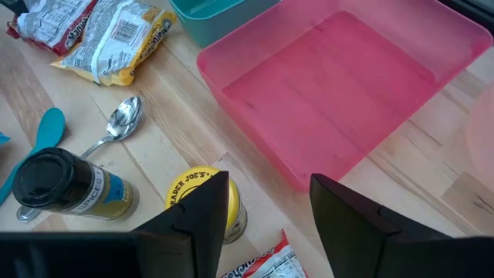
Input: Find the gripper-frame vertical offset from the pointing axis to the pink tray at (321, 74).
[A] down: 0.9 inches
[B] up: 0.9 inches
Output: [B]
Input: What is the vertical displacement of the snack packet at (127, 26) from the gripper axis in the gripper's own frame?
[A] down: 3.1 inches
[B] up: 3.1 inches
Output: [B]
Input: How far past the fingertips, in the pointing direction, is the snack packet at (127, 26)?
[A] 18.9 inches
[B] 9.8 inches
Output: [B]
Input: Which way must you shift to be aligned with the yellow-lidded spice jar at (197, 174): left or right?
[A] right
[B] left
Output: [B]
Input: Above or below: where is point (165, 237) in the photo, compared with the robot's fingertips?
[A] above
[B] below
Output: [B]
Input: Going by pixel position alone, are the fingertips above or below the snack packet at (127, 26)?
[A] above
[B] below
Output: [B]
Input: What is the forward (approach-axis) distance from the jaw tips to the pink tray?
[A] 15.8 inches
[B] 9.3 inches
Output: [B]
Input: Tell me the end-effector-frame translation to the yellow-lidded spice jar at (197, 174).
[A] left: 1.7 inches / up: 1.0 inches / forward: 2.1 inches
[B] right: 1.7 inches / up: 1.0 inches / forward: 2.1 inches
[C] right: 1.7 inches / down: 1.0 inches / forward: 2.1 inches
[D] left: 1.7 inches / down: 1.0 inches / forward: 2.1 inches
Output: [D]
